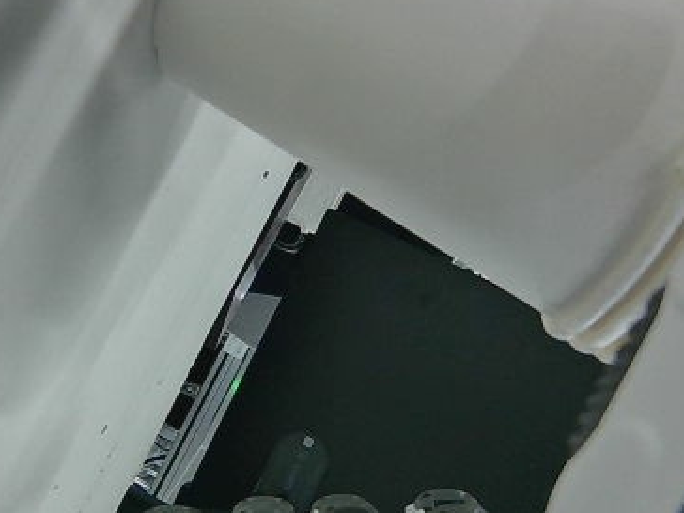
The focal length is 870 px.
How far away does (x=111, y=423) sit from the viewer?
0.347 m

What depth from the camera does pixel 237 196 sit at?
0.380m

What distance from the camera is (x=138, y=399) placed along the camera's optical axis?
0.377 m

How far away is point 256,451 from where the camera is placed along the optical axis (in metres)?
0.679

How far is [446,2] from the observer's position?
16.0cm

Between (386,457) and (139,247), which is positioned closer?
(139,247)

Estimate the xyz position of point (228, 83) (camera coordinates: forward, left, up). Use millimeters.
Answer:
(181, 24, 36)

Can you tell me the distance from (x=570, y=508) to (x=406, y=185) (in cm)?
9.8

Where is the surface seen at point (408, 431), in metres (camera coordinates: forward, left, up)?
(0.672, -0.051, -0.135)

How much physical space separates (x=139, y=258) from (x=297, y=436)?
43.7 cm

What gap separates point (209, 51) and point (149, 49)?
0.63 inches

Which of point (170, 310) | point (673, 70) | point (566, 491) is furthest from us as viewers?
point (170, 310)

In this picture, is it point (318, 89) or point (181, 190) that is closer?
point (318, 89)

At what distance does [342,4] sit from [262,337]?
0.550 meters

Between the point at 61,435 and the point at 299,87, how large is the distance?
0.521 feet

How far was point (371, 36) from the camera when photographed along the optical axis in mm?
162

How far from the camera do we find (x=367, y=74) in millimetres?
164

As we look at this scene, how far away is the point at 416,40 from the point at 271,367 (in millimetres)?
549

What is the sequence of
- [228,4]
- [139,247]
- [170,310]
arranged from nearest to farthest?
[228,4], [139,247], [170,310]

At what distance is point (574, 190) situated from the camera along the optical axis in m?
0.156

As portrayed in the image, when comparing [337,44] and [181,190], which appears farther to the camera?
[181,190]

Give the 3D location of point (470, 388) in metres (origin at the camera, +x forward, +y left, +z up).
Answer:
(0.675, -0.098, -0.101)

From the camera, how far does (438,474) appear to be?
2.183 feet
